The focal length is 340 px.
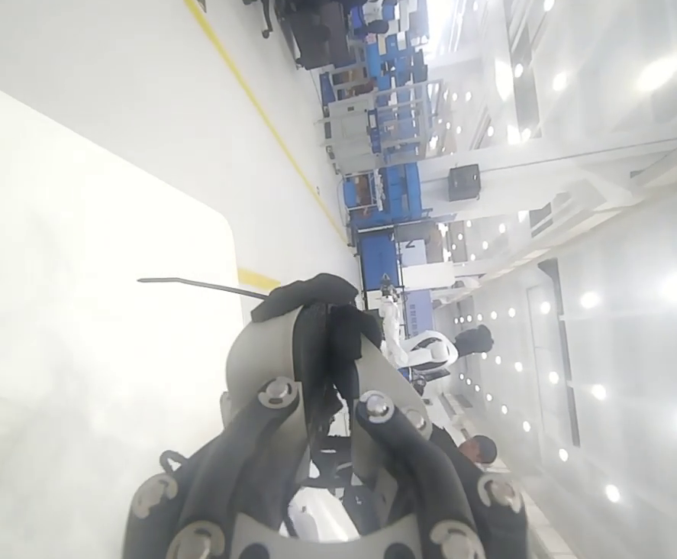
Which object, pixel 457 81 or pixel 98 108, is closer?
pixel 98 108

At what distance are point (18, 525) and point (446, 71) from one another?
30.964ft

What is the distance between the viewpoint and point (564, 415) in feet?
21.948

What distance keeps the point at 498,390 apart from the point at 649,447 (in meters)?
3.009

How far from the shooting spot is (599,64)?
22.673ft

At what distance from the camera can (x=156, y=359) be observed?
45.7 cm

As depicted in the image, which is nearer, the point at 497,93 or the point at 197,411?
the point at 197,411

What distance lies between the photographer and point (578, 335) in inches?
270.52

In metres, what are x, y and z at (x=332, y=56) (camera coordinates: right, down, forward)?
(-0.077, -2.658, 4.508)

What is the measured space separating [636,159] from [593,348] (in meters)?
3.532

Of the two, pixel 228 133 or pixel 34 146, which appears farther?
pixel 228 133

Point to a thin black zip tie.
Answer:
(222, 288)

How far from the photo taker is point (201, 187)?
1930 millimetres

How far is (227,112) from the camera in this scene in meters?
2.405

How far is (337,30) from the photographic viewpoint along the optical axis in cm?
410.1

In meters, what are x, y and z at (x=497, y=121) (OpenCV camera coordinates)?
(3.481, -3.375, 7.979)

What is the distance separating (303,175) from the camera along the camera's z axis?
163.83 inches

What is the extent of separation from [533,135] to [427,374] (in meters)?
7.703
